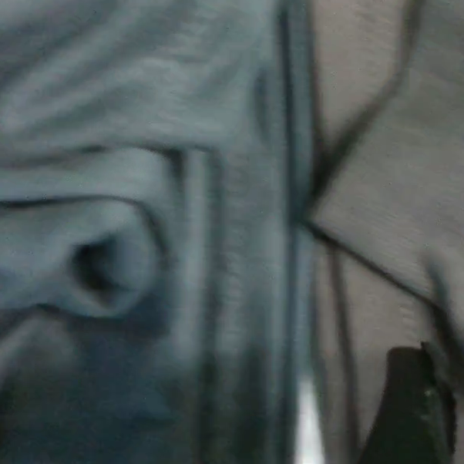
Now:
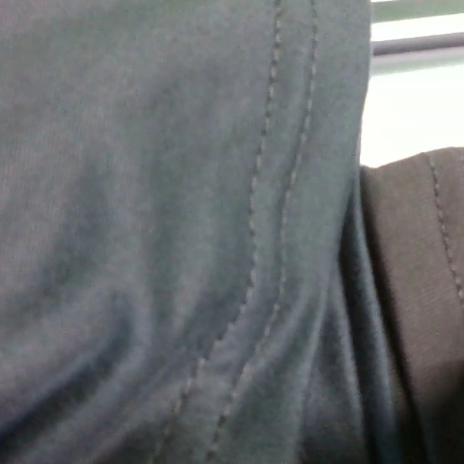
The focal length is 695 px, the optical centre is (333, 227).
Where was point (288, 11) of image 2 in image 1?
out of view
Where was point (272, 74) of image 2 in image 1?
out of view
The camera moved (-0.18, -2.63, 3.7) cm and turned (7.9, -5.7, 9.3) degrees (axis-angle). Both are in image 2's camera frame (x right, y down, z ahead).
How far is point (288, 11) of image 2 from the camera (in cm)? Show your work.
Same point in image 1: out of view, so can't triangulate
Depth by eye ≈ 10.6 cm
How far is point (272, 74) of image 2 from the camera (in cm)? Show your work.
Same point in image 1: out of view, so can't triangulate
Depth by eye ≈ 10.1 cm
